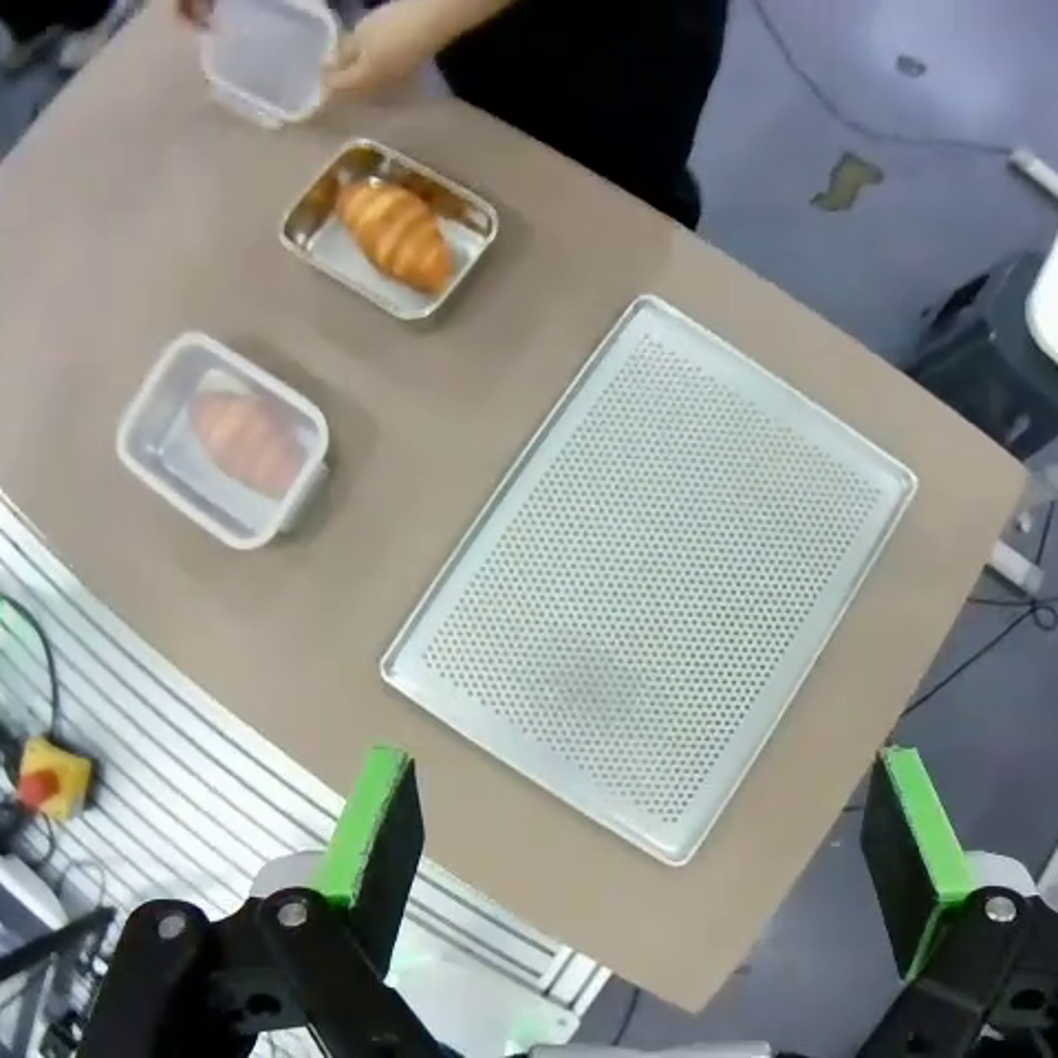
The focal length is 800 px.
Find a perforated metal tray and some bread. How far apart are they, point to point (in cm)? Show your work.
Perforated metal tray: pixel (640, 600), depth ≈ 67.1 cm
Bread: pixel (389, 221), depth ≈ 64.6 cm
Difference across the image ≈ 40.3 cm
Depth difference = 67.1 − 64.6 = 2.5 cm
Total distance = √(difference across the image² + depth difference²) = √(40.3² + 2.5²) = 40.4 cm
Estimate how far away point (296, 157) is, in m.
0.699
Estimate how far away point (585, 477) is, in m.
0.680
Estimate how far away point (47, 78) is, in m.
1.618
